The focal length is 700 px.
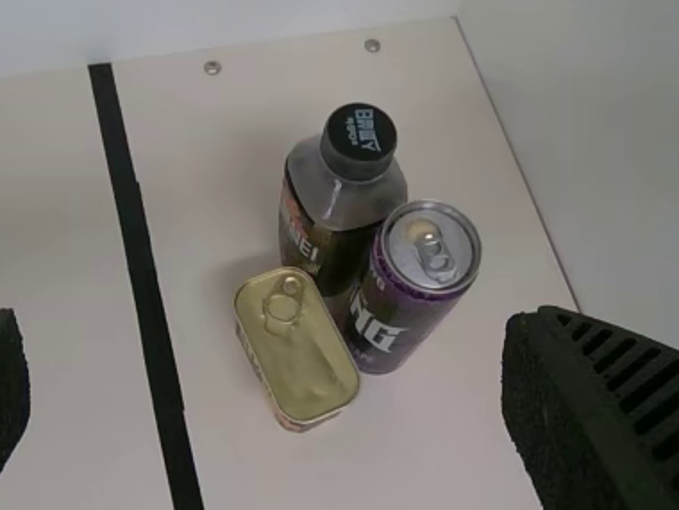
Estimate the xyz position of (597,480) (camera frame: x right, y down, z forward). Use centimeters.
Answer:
(2.9, 2.5, 7.9)

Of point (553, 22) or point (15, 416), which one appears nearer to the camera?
point (15, 416)

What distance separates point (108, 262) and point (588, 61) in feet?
1.19

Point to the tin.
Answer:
[304,365]

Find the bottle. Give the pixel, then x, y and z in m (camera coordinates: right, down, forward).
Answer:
(324, 213), at (-0.009, -0.023, 0.404)

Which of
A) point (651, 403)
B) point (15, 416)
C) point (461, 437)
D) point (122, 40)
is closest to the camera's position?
point (651, 403)

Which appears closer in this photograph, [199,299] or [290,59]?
[199,299]

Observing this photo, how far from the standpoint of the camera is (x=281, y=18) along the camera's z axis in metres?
0.58

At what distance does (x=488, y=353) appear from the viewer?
20.20 inches

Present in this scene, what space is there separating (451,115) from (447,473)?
294 millimetres

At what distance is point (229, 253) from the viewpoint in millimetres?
514

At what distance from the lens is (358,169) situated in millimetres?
380

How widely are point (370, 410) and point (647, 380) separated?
0.40 m

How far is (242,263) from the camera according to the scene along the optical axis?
1.681ft

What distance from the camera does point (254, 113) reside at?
568 mm

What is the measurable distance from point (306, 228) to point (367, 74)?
231mm

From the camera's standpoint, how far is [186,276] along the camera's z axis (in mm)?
502

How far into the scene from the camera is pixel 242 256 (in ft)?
1.69

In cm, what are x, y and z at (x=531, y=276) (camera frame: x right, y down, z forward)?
(14.7, 1.7, 54.6)
